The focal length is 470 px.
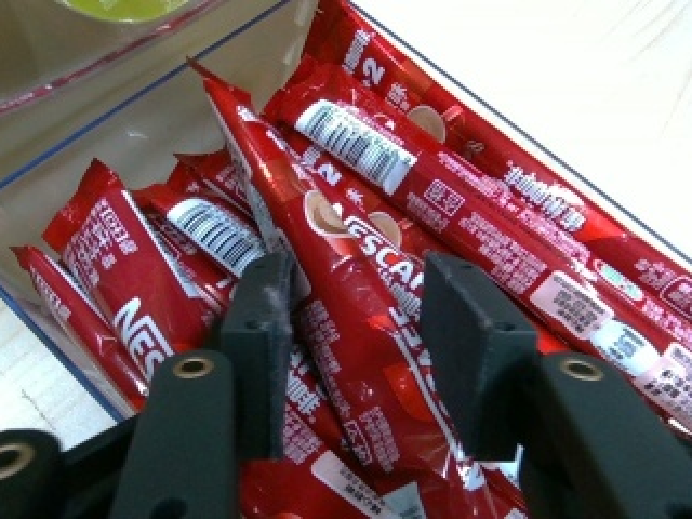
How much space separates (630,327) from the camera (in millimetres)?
115

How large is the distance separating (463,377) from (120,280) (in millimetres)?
72

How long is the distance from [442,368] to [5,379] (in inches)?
6.02

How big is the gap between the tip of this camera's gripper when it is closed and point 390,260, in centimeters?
1.2

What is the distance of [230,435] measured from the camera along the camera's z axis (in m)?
0.05

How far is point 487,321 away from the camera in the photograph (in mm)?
73

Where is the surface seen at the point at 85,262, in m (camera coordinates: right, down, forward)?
(-0.060, 0.001, 0.104)

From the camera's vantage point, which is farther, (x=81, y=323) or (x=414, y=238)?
(x=414, y=238)

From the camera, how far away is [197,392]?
6.0cm

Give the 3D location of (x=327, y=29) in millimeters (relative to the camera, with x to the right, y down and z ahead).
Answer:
(-6, -70, 143)

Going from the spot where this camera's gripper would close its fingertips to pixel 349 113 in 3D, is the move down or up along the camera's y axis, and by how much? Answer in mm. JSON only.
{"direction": "up", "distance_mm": 48}

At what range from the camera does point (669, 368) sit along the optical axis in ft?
0.37

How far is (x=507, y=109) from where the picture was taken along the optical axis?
0.24 metres

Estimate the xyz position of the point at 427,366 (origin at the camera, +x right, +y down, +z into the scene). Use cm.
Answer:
(1.5, 2.0, 8.7)

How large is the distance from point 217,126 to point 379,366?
0.307 feet

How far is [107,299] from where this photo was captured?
98mm

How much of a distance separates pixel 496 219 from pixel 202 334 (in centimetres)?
7.7

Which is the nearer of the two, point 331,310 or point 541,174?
point 331,310

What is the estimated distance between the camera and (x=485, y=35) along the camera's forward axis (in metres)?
0.27

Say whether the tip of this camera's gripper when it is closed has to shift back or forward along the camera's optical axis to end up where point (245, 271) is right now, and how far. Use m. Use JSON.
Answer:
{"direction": "back", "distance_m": 0.028}

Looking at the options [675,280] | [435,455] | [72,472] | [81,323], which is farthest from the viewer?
[675,280]

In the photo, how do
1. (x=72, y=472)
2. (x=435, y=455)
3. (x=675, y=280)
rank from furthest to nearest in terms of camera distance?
1. (x=675, y=280)
2. (x=435, y=455)
3. (x=72, y=472)

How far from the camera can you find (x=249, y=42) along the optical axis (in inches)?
5.26

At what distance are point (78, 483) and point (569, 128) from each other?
24.8 cm

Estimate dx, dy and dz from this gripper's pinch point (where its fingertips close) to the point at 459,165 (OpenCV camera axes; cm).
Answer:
(2.8, -3.3, 1.4)

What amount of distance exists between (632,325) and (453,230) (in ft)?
0.15

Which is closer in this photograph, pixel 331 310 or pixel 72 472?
pixel 72 472
